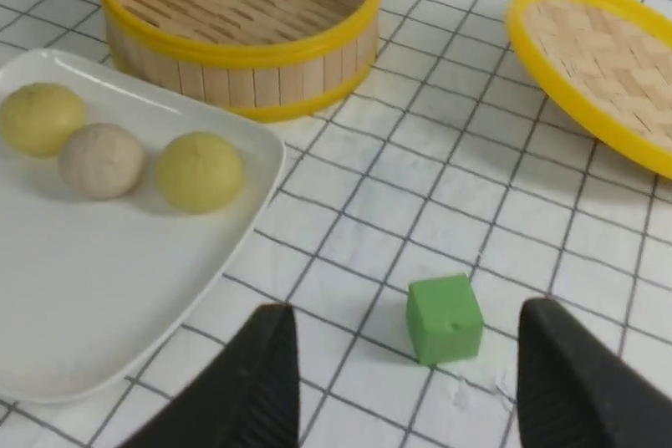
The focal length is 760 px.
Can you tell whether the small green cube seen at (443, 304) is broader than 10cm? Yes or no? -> No.
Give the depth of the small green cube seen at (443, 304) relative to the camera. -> Around 42.2cm.
